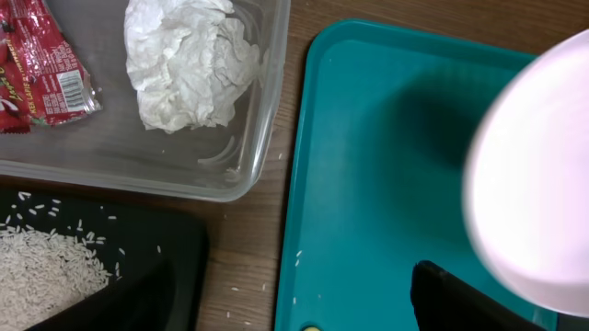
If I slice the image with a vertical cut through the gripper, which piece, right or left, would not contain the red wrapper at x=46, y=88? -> right
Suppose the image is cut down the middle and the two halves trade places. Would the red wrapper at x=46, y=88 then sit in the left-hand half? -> no
